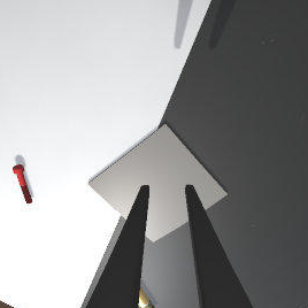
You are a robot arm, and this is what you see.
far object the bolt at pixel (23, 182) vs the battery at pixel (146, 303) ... battery
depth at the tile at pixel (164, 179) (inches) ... 8.8
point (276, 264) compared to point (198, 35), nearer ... point (198, 35)
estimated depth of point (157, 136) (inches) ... 8.1
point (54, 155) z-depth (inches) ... 8.7
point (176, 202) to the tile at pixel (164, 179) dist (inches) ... 1.1
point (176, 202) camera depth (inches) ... 9.2
